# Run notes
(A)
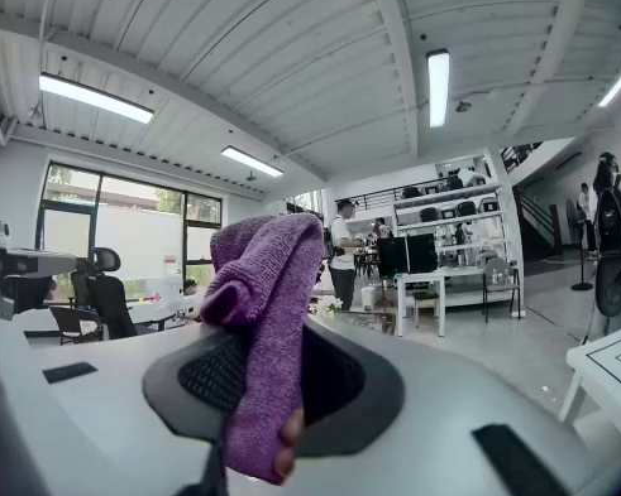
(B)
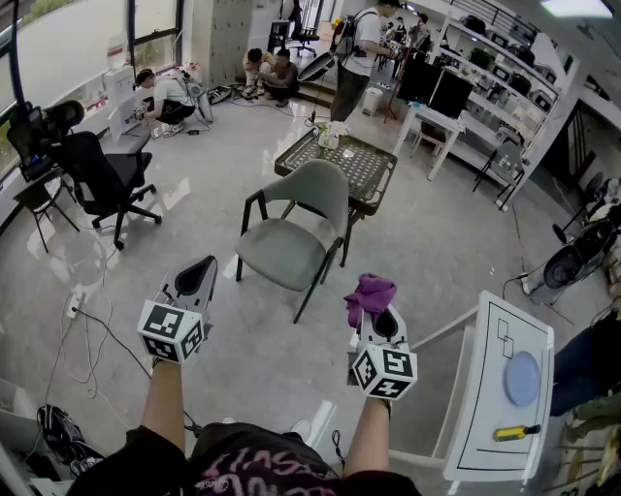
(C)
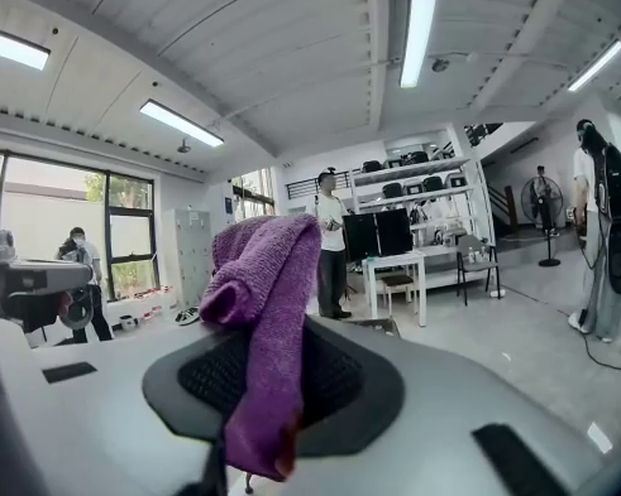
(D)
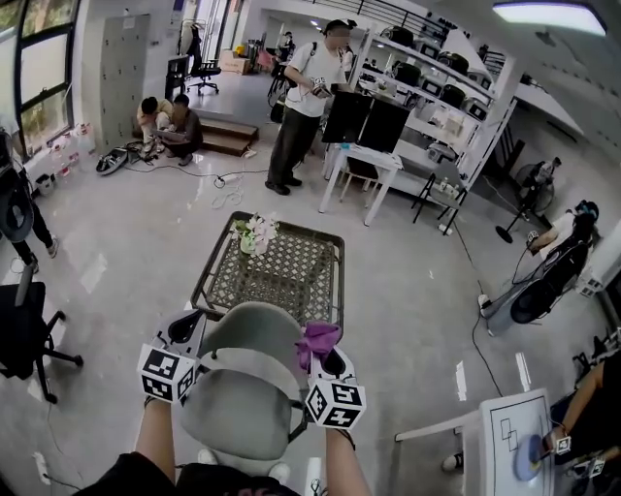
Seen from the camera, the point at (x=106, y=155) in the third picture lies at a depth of 1.71 m.
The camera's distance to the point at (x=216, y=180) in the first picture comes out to 3.73 m.
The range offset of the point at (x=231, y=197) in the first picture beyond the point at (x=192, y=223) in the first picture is 0.64 m.
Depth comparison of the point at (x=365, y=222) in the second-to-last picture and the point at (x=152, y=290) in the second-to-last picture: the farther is the point at (x=152, y=290) in the second-to-last picture.
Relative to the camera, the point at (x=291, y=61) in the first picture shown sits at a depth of 1.30 m.
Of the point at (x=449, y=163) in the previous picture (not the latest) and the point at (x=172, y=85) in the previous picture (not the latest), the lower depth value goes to the point at (x=172, y=85) in the previous picture (not the latest).
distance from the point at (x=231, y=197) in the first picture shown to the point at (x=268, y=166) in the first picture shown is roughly 1.92 m
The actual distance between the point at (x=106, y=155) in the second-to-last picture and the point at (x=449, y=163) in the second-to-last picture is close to 5.29 m.
